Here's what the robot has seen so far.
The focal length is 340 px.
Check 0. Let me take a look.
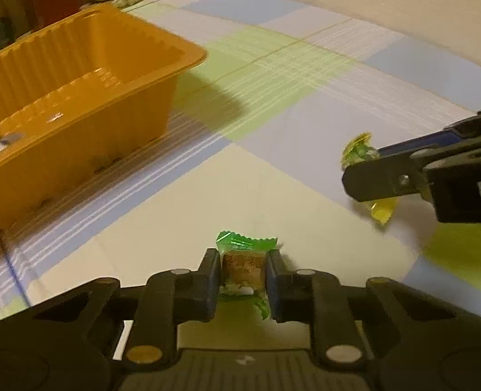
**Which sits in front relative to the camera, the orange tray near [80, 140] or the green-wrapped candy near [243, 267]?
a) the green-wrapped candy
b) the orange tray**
a

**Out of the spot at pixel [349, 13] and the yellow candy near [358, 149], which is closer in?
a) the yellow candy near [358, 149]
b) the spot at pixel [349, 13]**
a

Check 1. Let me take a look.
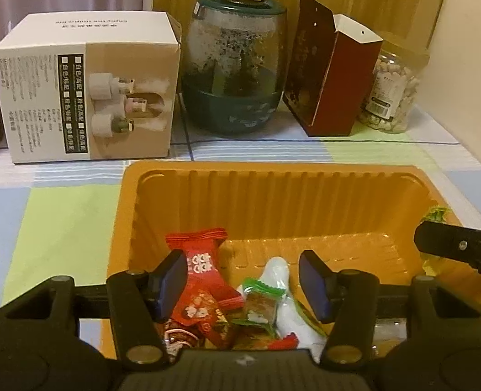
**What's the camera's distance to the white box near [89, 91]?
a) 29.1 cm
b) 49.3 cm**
a

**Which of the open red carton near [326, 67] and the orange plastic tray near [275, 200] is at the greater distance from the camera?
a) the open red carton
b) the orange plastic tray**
a

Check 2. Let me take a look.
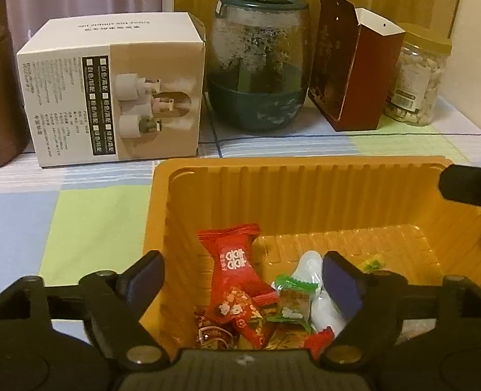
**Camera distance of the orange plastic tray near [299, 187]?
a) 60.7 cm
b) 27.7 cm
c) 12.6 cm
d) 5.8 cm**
b

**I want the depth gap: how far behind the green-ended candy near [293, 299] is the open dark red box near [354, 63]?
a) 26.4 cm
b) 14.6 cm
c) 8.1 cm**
b

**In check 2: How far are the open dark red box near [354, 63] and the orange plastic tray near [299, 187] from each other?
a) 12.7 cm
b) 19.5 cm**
b

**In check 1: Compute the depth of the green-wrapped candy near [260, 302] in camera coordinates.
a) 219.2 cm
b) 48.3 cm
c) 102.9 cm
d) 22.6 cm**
d

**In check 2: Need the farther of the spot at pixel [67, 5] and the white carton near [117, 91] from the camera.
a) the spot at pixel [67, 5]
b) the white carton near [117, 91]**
a

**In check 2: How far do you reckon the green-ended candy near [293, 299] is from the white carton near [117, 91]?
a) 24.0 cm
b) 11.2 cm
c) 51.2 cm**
a

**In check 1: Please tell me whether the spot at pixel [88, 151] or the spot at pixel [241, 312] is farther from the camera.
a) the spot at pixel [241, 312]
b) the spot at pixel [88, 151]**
b

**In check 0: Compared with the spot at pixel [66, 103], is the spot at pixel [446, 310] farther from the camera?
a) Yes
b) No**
b

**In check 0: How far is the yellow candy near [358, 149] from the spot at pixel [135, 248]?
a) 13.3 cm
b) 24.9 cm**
a

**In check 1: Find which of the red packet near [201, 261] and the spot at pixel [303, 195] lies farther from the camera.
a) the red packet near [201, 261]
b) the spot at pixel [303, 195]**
b

